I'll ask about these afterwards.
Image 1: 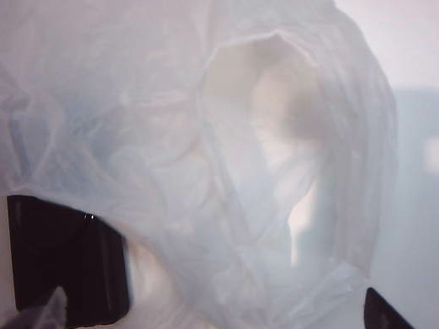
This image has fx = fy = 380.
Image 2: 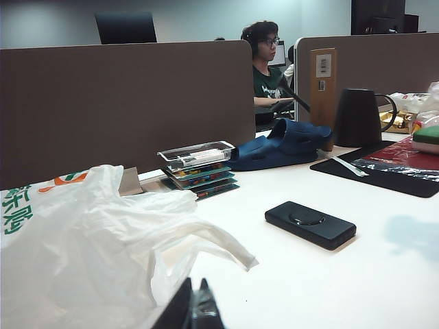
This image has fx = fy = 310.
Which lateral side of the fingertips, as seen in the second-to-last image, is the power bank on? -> left
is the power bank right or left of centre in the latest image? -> right
